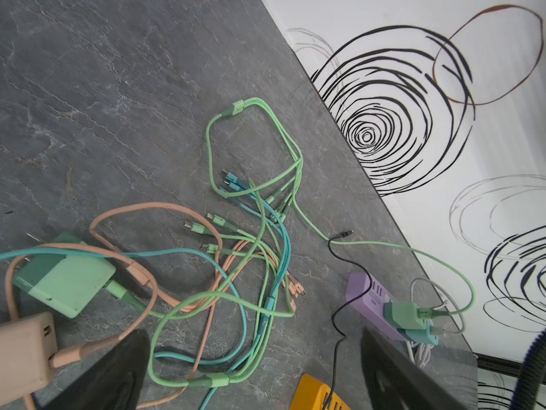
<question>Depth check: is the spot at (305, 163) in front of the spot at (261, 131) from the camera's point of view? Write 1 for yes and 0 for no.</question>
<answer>0</answer>
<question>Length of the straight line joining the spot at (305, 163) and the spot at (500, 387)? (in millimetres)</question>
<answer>869 millimeters.</answer>
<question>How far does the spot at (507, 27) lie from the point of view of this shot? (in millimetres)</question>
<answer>341 millimeters.</answer>
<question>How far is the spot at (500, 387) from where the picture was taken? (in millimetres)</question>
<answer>700 millimeters.</answer>
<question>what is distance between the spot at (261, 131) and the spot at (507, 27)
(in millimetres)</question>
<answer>356 millimeters.</answer>
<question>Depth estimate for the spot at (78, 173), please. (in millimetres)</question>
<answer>183 millimeters.</answer>
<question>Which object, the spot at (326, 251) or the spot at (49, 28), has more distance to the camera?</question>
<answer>The spot at (326, 251).</answer>
